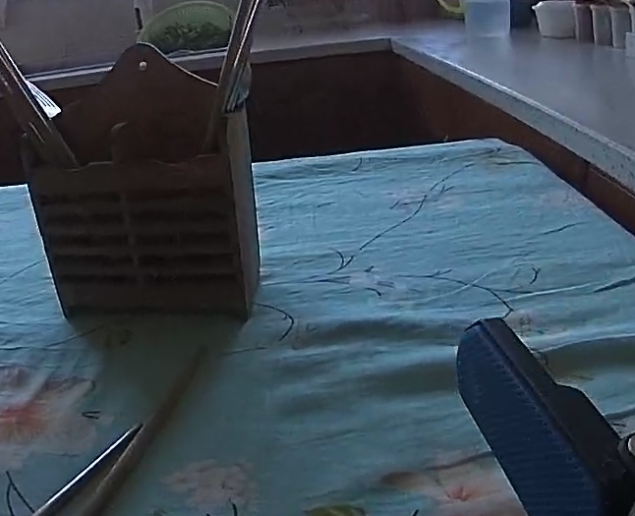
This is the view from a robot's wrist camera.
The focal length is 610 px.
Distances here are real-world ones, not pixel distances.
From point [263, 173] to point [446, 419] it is 403 millimeters.
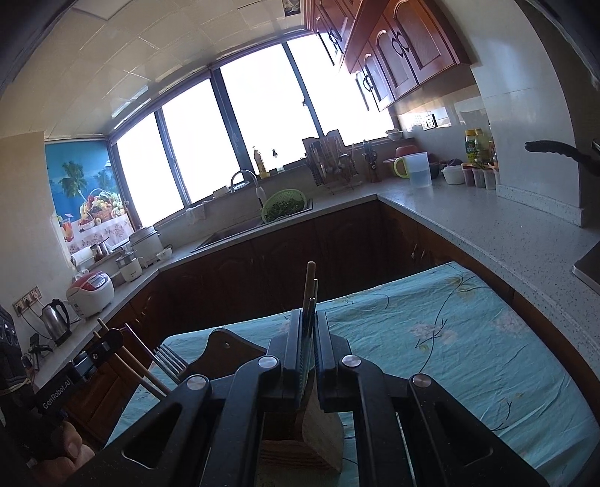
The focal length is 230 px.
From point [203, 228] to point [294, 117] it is 1093 millimeters.
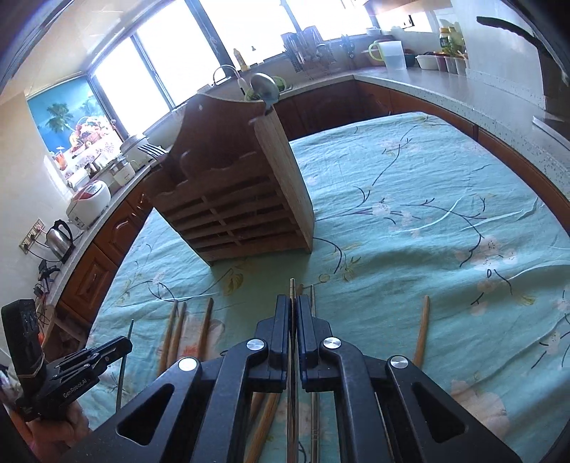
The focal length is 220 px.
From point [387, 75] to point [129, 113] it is 2135 millimeters.
